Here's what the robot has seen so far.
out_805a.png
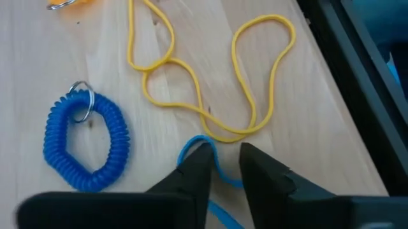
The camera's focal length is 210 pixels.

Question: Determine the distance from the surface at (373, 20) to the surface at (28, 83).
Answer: 209 millimetres

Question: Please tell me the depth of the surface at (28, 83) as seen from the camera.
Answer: 125 millimetres

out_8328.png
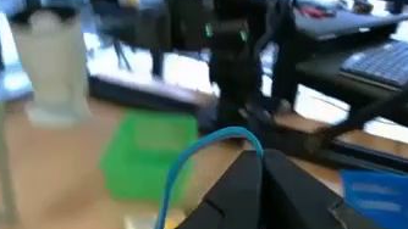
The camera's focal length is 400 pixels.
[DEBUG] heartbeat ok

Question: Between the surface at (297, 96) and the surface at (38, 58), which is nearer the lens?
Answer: The surface at (38, 58)

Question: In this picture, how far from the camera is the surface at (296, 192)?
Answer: 78 millimetres

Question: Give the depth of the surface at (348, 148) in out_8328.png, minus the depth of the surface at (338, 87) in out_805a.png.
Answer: 554 millimetres

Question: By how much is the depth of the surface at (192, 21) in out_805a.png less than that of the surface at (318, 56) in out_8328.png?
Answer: 826 millimetres

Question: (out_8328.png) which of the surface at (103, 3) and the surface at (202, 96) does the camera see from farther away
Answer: The surface at (103, 3)

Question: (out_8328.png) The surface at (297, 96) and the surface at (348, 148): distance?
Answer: 303 millimetres

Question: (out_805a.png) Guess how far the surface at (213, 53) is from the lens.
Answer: 122 millimetres

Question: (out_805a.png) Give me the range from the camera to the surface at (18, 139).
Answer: 117 millimetres

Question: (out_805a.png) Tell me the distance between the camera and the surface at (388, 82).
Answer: 103 millimetres

